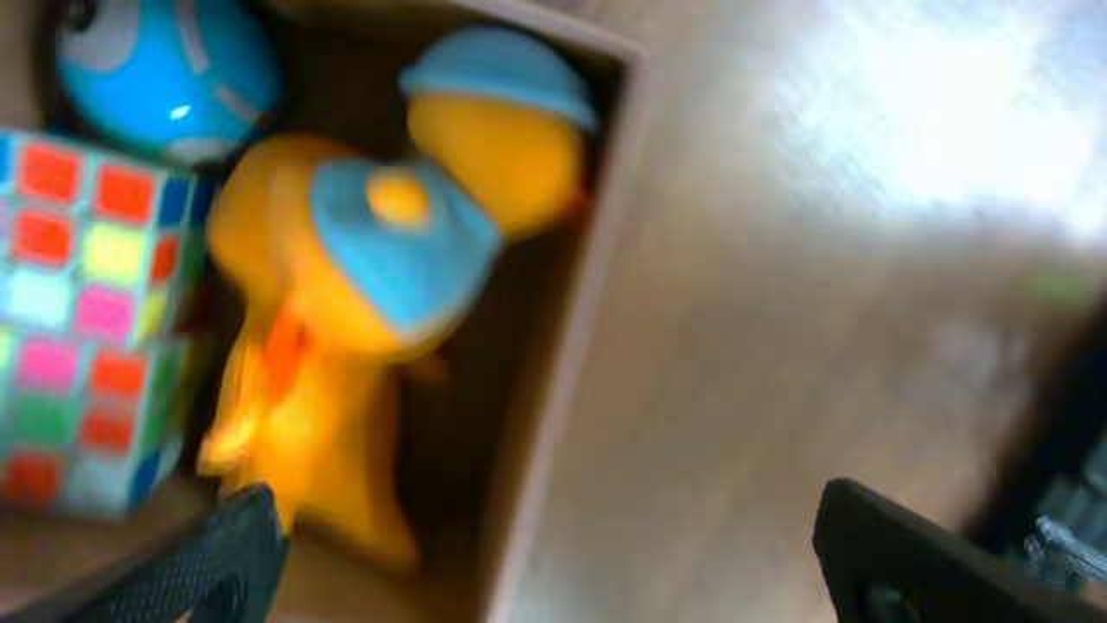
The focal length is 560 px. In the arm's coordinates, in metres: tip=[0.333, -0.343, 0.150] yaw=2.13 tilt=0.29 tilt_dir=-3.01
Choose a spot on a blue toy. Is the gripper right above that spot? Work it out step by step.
Blue toy: pixel (166, 61)
Going straight down, the gripper lands at: (507, 322)
Error right in the picture ≈ -0.098 m
Error up in the picture ≈ 0.090 m
Picture right, in the arm's axes = (cos(yaw), sin(yaw)) = (cos(2.13), sin(2.13)) = (-0.531, 0.848)
Picture up, in the arm's axes = (-sin(yaw), cos(yaw)) = (-0.848, -0.531)
Move = error right * picture right + error up * picture up = -0.098 * (-0.531, 0.848) + 0.090 * (-0.848, -0.531) = (-0.024, -0.131) m
New position = tip + move = (0.333, -0.343) + (-0.024, -0.131) = (0.309, -0.474) m
Distance to move = sqrt((-0.024)^2 + (-0.131)^2) = 0.133 m
Lined up (within 0.02 m)? 0.133 >= 0.02, so no
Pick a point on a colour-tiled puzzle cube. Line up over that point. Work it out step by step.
Colour-tiled puzzle cube: pixel (101, 210)
Going straight down, the gripper lands at: (507, 322)
Error right in the picture ≈ -0.122 m
Error up in the picture ≈ 0.048 m
Picture right, in the arm's axes = (cos(yaw), sin(yaw)) = (cos(2.13), sin(2.13)) = (-0.531, 0.848)
Picture up, in the arm's axes = (-sin(yaw), cos(yaw)) = (-0.848, -0.531)
Move = error right * picture right + error up * picture up = -0.122 * (-0.531, 0.848) + 0.048 * (-0.848, -0.531) = (0.024, -0.129) m
New position = tip + move = (0.333, -0.343) + (0.024, -0.129) = (0.357, -0.472) m
Distance to move = sqrt(0.024^2 + (-0.129)^2) = 0.131 m
Lined up to begin with (within 0.02 m)? 0.131 >= 0.02, so no
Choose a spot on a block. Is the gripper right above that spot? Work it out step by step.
Block: pixel (44, 231)
Going straight down, the gripper lands at: (507, 322)
Error right in the picture ≈ -0.138 m
Error up in the picture ≈ 0.042 m
Picture right, in the arm's axes = (cos(yaw), sin(yaw)) = (cos(2.13), sin(2.13)) = (-0.531, 0.848)
Picture up, in the arm's axes = (-sin(yaw), cos(yaw)) = (-0.848, -0.531)
Move = error right * picture right + error up * picture up = -0.138 * (-0.531, 0.848) + 0.042 * (-0.848, -0.531) = (0.038, -0.139) m
New position = tip + move = (0.333, -0.343) + (0.038, -0.139) = (0.371, -0.482) m
Distance to move = sqrt(0.038^2 + (-0.139)^2) = 0.144 m
Lined up (within 0.02 m)? 0.144 >= 0.02, so no
